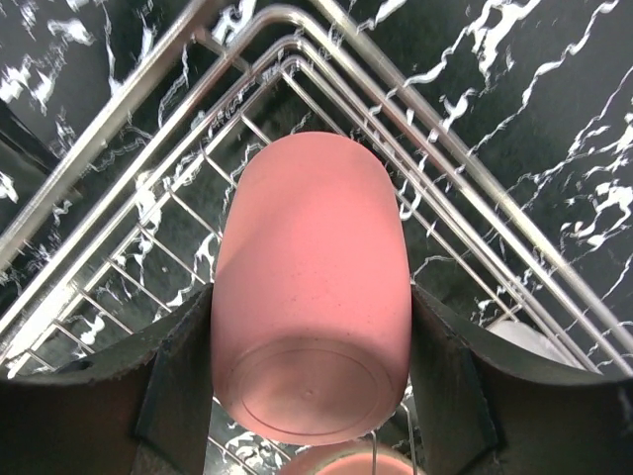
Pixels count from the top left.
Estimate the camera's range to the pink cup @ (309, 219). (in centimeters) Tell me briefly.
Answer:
About 11.3 cm.
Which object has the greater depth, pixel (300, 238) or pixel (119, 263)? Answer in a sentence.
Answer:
Pixel (119, 263) lies farther out.
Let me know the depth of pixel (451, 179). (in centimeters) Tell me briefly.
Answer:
Depth: 23.7 cm.
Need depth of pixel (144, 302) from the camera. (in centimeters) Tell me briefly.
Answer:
Close to 26.7 cm.
